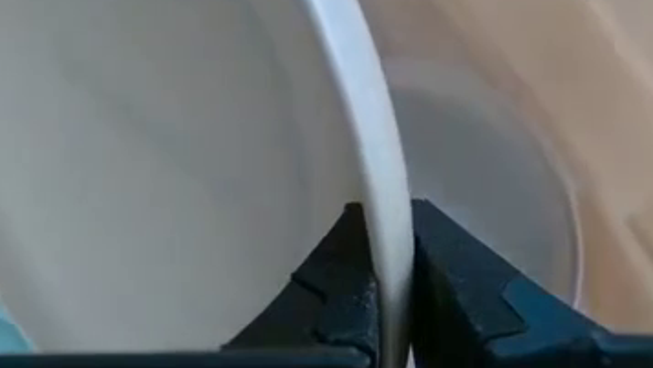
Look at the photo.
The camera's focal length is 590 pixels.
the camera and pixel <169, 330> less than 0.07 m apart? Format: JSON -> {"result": false}
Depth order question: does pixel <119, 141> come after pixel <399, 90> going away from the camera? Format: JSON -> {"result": false}
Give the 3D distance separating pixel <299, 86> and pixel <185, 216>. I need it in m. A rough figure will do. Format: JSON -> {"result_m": 0.05}
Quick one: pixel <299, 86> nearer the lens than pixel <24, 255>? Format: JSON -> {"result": true}
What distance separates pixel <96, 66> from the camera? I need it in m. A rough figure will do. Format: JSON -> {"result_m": 0.15}
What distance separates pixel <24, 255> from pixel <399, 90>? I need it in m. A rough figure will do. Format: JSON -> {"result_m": 0.19}
